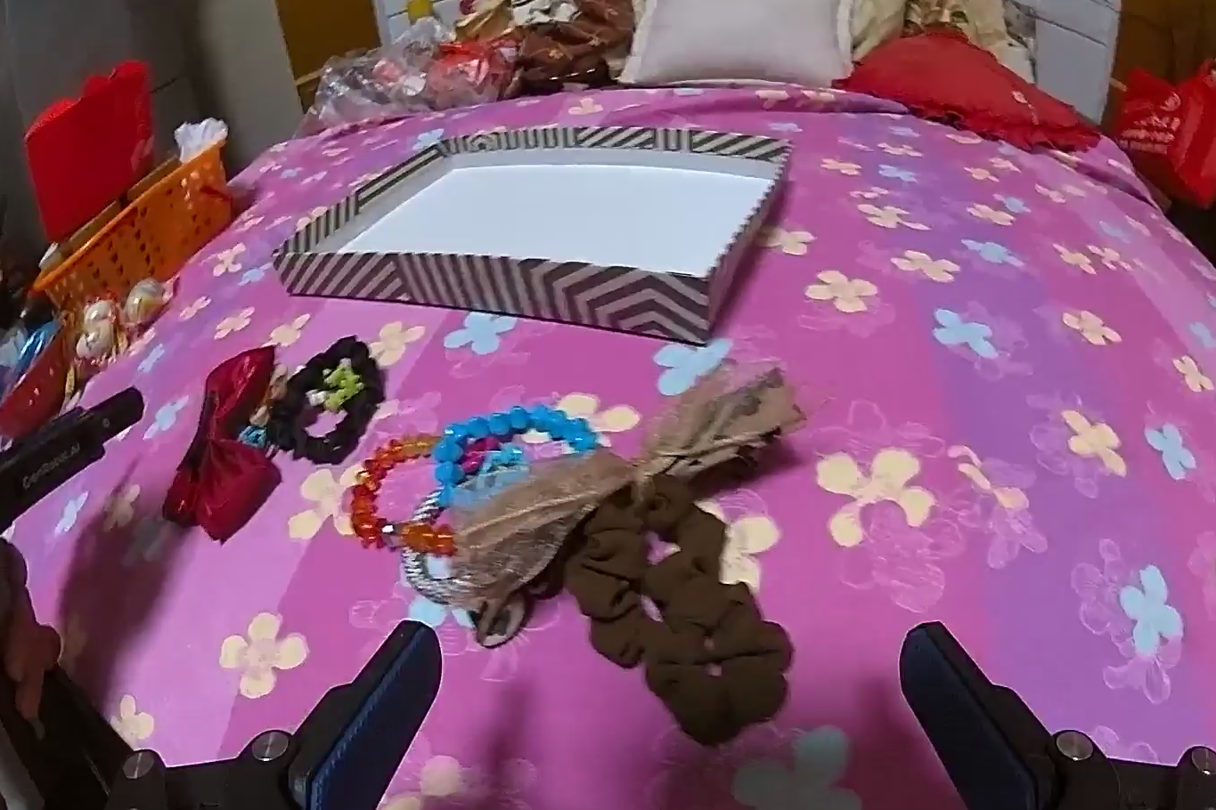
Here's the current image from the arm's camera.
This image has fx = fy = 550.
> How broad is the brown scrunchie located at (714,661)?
My estimate is 43 millimetres.
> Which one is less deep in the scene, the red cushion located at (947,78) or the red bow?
The red bow is the nearer one.
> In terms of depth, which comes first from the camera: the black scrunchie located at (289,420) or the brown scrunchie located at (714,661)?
It looks like the brown scrunchie is nearer.
